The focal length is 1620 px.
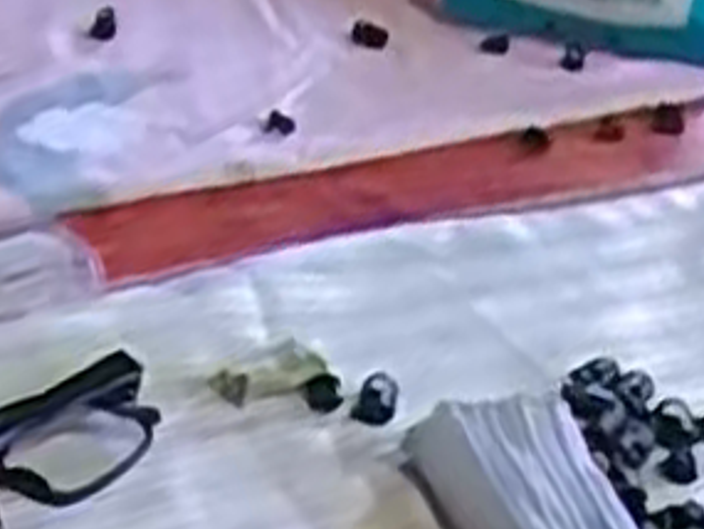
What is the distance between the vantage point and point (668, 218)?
78.8cm

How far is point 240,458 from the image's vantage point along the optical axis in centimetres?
58.5

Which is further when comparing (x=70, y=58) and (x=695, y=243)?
(x=70, y=58)

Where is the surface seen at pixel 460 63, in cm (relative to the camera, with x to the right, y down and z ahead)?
(6.0, -11.3, 91.6)

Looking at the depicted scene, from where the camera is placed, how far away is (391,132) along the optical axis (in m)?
0.886

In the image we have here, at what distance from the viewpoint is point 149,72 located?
0.893 m

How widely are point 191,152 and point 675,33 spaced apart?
29.5cm

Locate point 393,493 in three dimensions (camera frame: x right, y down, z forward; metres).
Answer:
(0.014, 0.080, 0.575)

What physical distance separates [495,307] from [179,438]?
0.576ft

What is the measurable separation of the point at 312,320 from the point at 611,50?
0.334m

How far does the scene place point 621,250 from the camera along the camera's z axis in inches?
29.68

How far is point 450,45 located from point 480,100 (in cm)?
3.8

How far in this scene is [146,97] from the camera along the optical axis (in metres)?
0.904

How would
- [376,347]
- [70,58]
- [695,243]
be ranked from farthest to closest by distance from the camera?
[70,58] → [695,243] → [376,347]

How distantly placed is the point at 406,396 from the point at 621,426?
0.080 m

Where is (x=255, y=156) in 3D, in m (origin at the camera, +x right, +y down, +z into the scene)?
(-0.048, -0.054, 0.808)

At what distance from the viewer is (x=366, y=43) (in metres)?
0.971

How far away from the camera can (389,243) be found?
739 millimetres

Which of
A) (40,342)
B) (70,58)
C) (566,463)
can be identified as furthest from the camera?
(70,58)

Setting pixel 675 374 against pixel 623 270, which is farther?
pixel 623 270

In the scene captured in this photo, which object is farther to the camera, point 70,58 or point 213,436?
point 70,58

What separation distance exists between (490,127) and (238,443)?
36.6 cm

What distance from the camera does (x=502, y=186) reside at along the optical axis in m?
0.816
